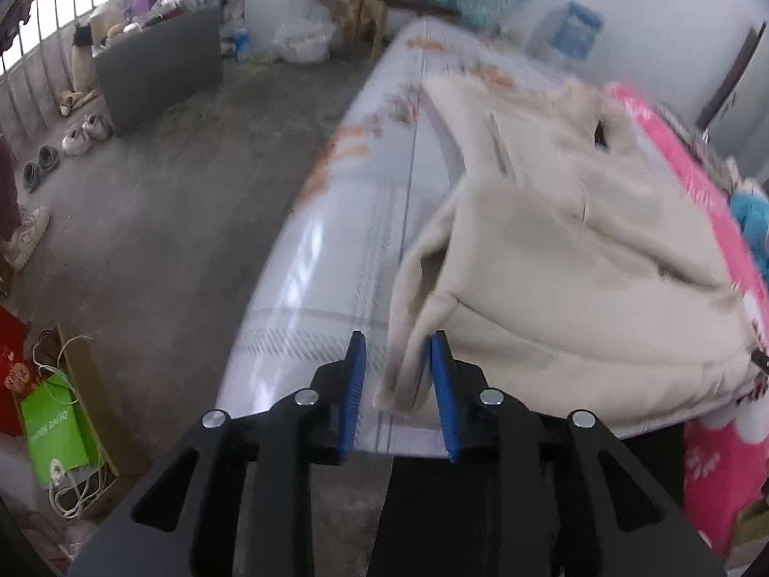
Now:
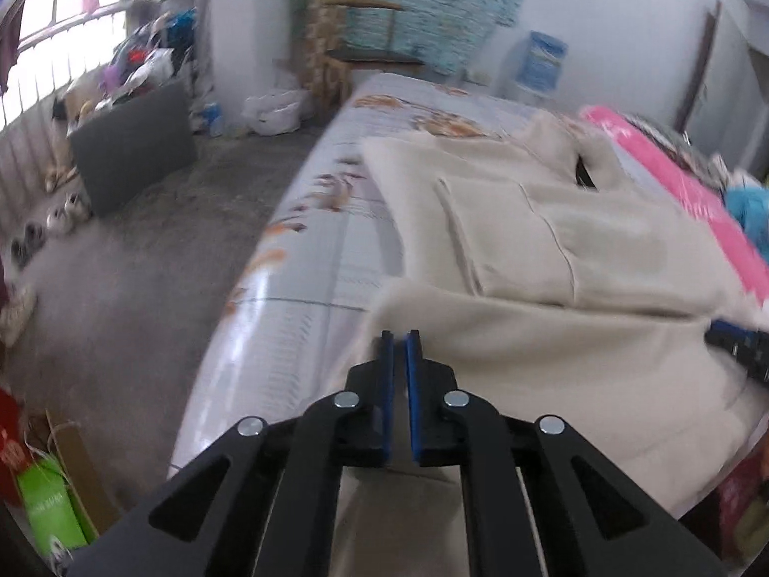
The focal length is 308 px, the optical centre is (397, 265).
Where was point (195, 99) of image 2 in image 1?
[224, 25]
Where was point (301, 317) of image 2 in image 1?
[388, 193]
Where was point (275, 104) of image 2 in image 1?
[306, 34]
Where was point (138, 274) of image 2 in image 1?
[159, 188]
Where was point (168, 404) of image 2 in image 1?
[183, 311]
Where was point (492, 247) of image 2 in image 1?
[528, 169]
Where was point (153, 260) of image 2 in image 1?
[176, 174]
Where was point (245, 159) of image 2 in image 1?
[273, 84]
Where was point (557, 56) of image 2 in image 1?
[593, 29]
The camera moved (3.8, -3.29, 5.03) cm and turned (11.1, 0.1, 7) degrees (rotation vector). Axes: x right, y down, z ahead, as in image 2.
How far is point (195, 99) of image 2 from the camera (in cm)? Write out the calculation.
Match in image 1: (224, 25)
Lens distortion: too large to triangulate
Estimated depth ≈ 129.7 cm
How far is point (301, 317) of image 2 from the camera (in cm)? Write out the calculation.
Match in image 1: (388, 193)
Lens distortion: small
Without the rotation = (388, 193) rotated by (-11.1, -0.1, -7) degrees = (383, 255)
Disparity in x = 383 − 301 = 82 px
Pixels from centre = 383 − 397 = -14 px
Depth = (focal length × move right − pixels from centre × move ahead) / disparity = (308 × 3.8 − (-14) × 5.03) / 82 = (1170.4 − (-70.42)) / 82 = 1240.82 / 82 = 15.1 cm
